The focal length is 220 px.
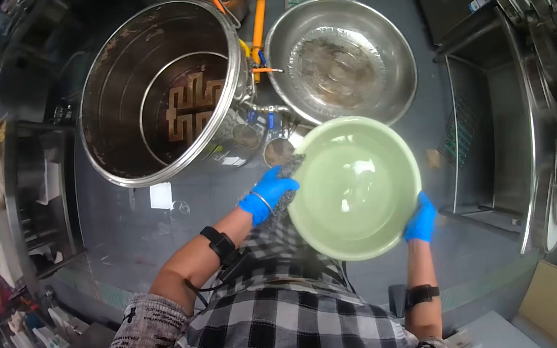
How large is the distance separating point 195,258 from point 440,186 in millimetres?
1554

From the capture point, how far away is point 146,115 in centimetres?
82.5

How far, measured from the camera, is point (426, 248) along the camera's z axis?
361 millimetres

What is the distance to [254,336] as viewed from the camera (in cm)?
15.8

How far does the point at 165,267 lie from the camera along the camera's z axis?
293 mm

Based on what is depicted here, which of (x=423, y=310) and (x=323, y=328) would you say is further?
(x=423, y=310)

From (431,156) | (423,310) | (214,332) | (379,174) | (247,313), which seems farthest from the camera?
(431,156)

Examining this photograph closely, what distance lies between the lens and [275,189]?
1.347 feet

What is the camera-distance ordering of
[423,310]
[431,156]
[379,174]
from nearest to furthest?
[423,310] < [379,174] < [431,156]

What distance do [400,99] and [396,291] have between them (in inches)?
41.37

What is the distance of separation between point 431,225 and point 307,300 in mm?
346

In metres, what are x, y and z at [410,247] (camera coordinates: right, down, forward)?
(0.281, 0.155, 0.394)

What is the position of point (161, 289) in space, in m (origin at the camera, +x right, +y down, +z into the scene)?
(-0.163, 0.156, 0.242)

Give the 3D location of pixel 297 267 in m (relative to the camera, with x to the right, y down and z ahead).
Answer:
(0.036, 0.184, 0.408)

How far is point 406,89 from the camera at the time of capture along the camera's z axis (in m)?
1.020

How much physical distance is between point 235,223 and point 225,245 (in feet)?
0.142

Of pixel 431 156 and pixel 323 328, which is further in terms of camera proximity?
pixel 431 156

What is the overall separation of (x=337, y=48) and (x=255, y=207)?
1.229 meters

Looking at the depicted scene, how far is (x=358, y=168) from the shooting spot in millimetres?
527

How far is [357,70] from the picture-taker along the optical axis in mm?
1193

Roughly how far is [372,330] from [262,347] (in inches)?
4.99

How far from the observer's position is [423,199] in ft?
1.380

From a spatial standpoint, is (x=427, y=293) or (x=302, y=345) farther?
(x=427, y=293)
